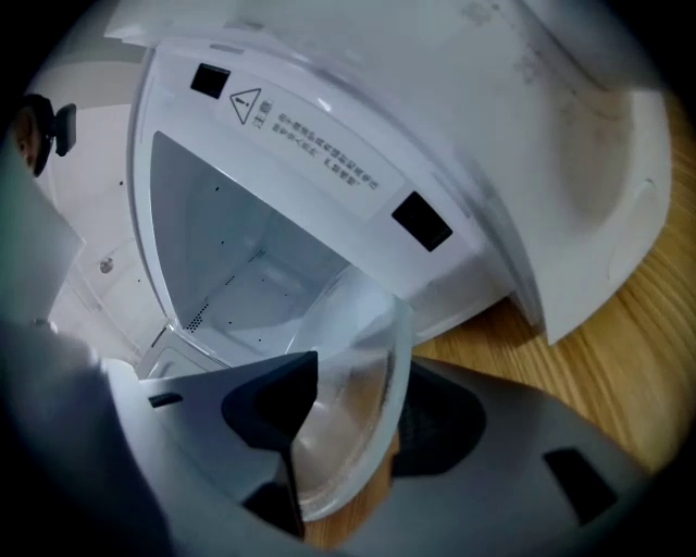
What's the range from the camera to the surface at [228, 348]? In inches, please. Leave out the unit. 8.5
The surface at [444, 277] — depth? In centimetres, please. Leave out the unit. 6.5
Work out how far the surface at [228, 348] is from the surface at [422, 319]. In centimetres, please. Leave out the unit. 28.8
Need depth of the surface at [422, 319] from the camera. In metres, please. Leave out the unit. 0.083
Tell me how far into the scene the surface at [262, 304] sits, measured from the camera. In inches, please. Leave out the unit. 12.2
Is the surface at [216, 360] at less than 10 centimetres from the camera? no
